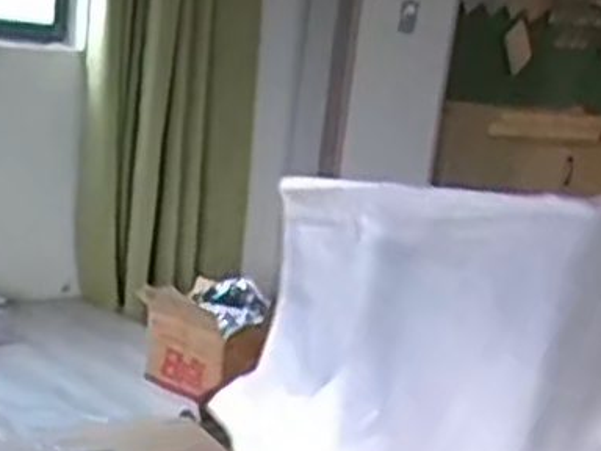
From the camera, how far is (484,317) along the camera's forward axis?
0.37 metres

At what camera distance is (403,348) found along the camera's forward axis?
13.66 inches

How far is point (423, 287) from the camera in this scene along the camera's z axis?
0.35 m

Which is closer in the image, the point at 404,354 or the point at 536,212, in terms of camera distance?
the point at 404,354

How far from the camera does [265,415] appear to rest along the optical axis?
341mm

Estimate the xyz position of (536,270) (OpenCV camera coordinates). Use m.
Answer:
(0.080, 0.015, 0.380)

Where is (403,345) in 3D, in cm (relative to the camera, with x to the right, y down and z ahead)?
(3.2, 3.7, 34.6)

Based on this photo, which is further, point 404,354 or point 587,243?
point 587,243

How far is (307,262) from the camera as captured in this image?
368 millimetres

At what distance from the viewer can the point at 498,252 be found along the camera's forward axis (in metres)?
0.37

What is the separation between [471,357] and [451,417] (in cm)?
2.1

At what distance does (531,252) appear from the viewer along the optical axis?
380 millimetres

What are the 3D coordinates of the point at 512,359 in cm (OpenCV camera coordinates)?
(7.3, 4.6, 38.2)

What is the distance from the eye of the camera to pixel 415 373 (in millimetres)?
355

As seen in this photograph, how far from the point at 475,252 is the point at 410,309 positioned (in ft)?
0.11

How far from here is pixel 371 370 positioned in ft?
1.10

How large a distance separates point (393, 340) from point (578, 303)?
81 mm

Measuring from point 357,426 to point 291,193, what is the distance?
0.09m

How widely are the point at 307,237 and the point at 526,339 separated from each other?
8.4 centimetres
